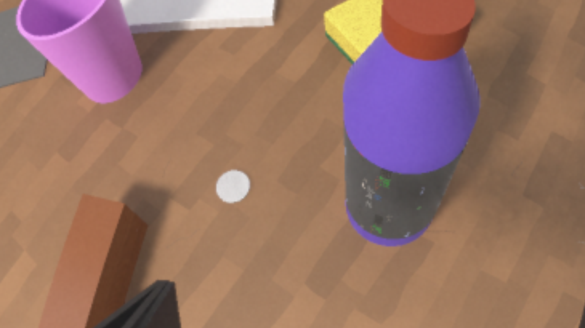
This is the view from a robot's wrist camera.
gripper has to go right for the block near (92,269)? Nope.
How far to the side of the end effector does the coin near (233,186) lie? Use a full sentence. Measured sideways from the fingers, the position of the coin near (233,186) is 3 inches to the left.
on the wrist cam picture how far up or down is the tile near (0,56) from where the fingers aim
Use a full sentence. In the gripper's frame, the tile near (0,56) sits relative to its pointing line, up or down, at 2 inches up.
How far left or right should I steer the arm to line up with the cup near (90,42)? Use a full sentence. The left/right gap between the gripper fingers and the cup near (90,42) measures 7 inches to the left.
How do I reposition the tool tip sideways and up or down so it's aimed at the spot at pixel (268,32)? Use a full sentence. To center the spot at pixel (268,32) on the tool axis, the gripper moves 3 inches to the left and 2 inches up.
